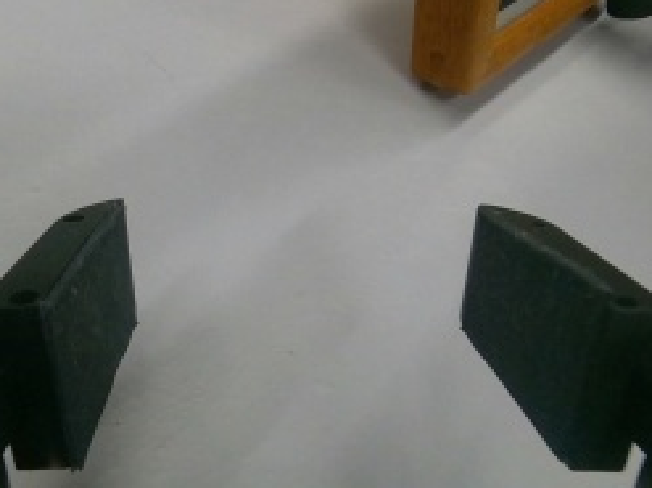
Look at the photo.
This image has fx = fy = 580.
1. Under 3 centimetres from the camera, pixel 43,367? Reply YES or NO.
NO
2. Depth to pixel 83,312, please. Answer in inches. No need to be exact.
approximately 3 inches
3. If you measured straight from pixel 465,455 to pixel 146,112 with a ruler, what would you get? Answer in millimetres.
approximately 115 millimetres
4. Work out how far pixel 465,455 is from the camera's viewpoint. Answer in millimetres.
approximately 129 millimetres
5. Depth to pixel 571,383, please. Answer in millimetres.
approximately 81 millimetres
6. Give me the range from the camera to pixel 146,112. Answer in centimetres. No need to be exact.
approximately 15 centimetres
